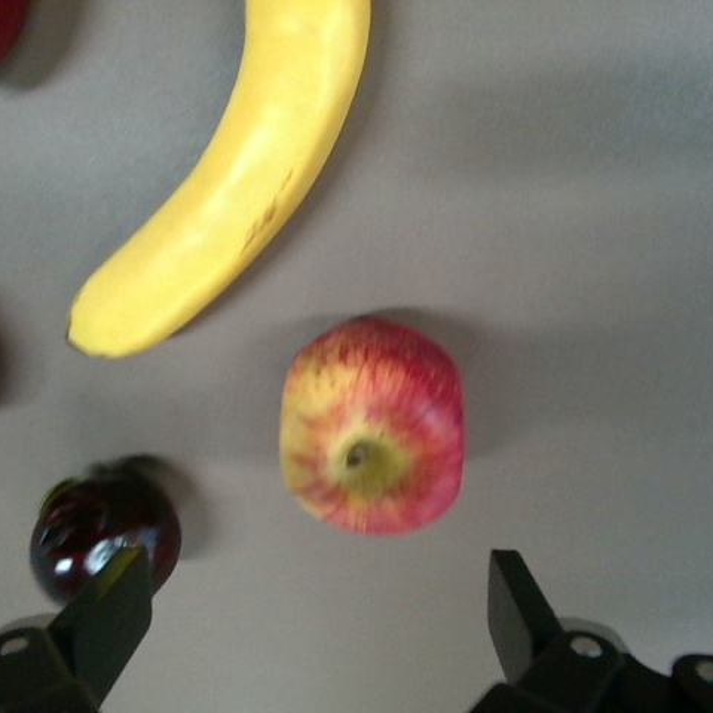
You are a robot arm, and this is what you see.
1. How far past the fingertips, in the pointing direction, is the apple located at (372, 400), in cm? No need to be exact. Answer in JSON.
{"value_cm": 2}
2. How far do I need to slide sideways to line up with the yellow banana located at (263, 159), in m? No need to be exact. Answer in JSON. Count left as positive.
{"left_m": 0.02}
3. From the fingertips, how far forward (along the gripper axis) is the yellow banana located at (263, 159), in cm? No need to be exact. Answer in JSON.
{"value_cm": 3}
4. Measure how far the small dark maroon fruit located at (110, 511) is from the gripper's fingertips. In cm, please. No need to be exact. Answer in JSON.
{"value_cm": 12}
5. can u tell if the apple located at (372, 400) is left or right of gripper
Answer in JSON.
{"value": "right"}
